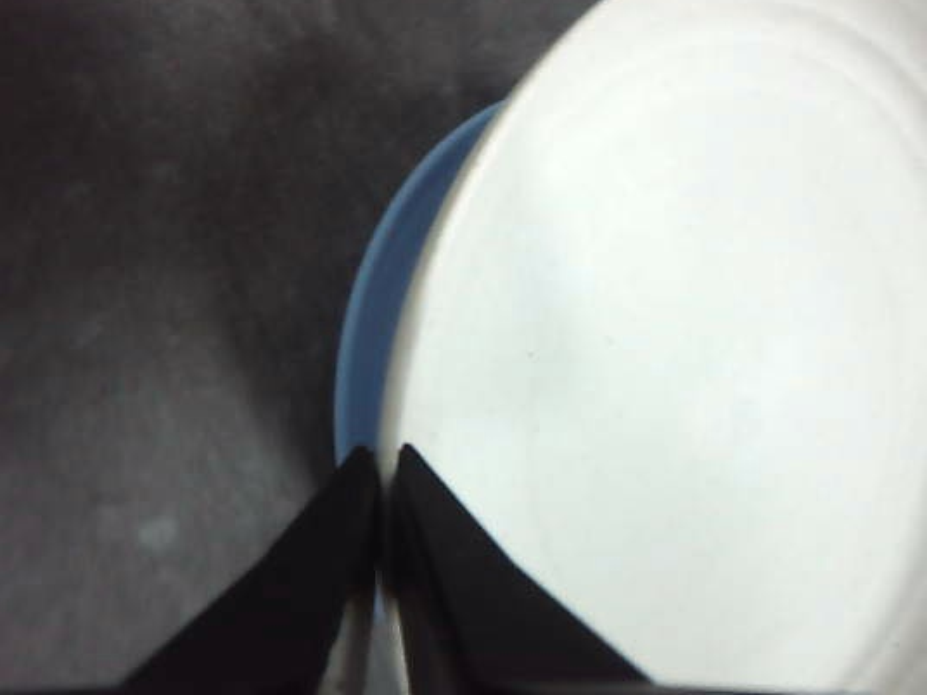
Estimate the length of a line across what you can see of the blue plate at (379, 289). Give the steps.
Physical span: about 9.5 cm
Edges: (335, 443), (447, 138)
Apparent span = sqrt((447 - 335)^2 + (443 - 138)^2) = 325 px
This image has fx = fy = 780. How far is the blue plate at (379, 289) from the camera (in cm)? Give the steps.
Depth = focal length * physical span / apparent span = 780 * 9.5 / 325 = 22.8 cm
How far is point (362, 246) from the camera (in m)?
0.229
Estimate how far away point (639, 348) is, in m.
0.155
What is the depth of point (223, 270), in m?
0.210
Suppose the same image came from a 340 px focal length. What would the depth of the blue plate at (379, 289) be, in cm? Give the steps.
Depth = focal length * physical span / apparent span = 340 * 9.5 / 325 = 9.9 cm
